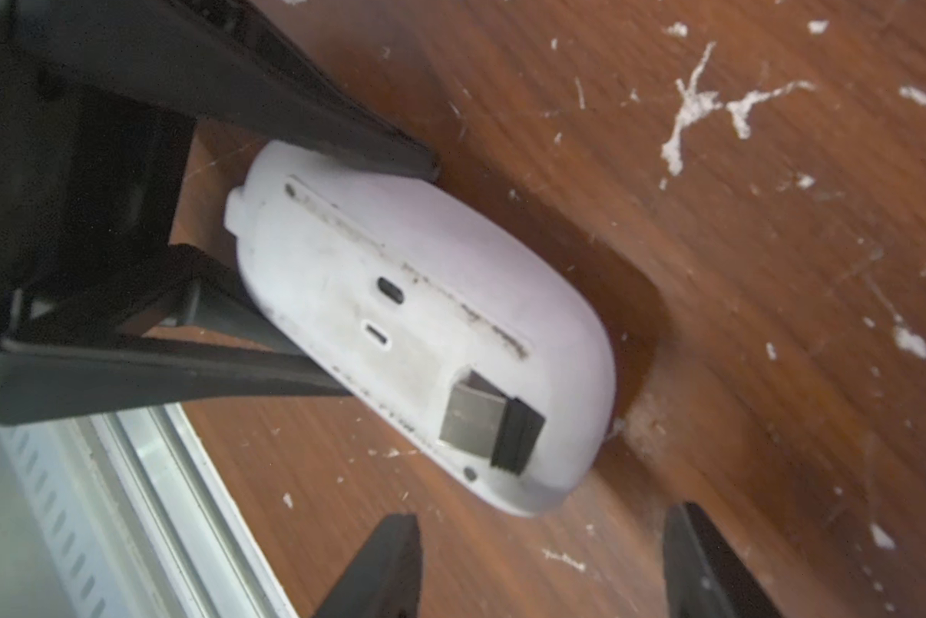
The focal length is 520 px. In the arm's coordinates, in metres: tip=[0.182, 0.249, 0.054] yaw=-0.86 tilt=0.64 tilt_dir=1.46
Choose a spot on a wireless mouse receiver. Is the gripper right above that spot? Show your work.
Wireless mouse receiver: pixel (487, 419)
Spot straight below the gripper: (561, 495)
Gap right in the image ≈ -0.013 m
Gap up in the image ≈ 0.016 m
Image right, in the arm's axes = (cos(yaw), sin(yaw)) = (cos(-0.86), sin(-0.86)) = (0.652, -0.758)
Image up, in the arm's axes = (-sin(yaw), cos(yaw)) = (0.758, 0.652)
Move = gap right × image right + gap up × image up = -0.013 × (0.652, -0.758) + 0.016 × (0.758, 0.652) = (0.004, 0.020) m
New position = tip + move = (0.182, 0.249) + (0.004, 0.020) = (0.186, 0.269) m
Length of the move = √(0.004² + 0.020²) = 0.02040 m
Lined up (within 0.02 m)? 0.02040 ≥ 0.02, so no
